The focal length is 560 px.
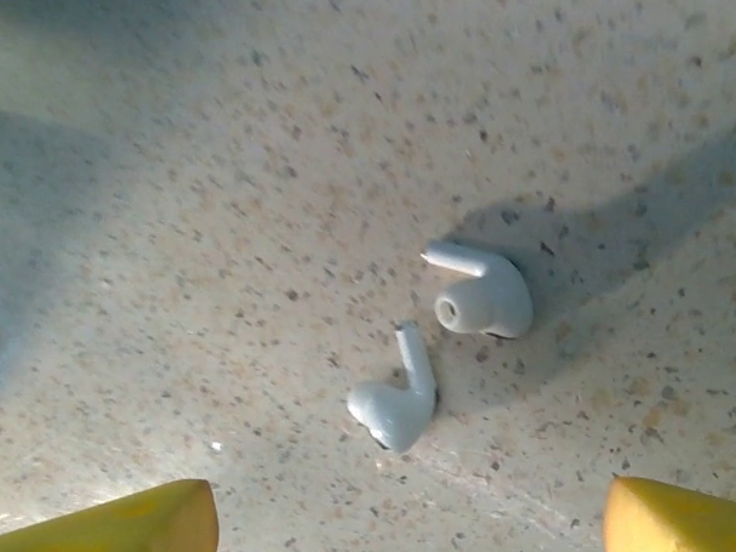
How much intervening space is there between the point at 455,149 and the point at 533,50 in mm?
29

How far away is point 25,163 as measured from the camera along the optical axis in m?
0.26

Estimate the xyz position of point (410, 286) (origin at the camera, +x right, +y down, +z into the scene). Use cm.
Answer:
(1.1, 0.3, 14.8)

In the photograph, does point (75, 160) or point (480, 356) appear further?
point (75, 160)

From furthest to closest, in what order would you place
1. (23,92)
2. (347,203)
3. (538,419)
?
(23,92)
(347,203)
(538,419)

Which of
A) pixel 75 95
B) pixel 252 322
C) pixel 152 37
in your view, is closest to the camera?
pixel 252 322

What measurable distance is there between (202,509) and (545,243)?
0.09 metres

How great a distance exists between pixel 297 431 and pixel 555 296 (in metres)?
0.09

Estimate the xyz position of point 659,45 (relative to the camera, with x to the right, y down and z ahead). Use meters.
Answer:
(0.061, -0.048, 0.115)

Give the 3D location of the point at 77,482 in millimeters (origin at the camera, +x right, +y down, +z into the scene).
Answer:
(-122, 87, 237)

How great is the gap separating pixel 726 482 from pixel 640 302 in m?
0.04

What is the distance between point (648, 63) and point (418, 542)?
12.9 centimetres

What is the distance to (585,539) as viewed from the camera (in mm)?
122

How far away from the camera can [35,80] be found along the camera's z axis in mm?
251

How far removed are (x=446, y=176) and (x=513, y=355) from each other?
0.05 m

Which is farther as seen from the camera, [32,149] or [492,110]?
[32,149]

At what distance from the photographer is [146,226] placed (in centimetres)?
20.9

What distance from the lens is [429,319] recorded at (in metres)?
0.14

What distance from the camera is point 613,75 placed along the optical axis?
120 mm

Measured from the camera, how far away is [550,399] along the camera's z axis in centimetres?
12.7

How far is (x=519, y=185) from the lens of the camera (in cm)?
13.2

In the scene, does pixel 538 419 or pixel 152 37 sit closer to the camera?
pixel 538 419

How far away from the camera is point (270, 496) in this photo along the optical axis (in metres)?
0.18
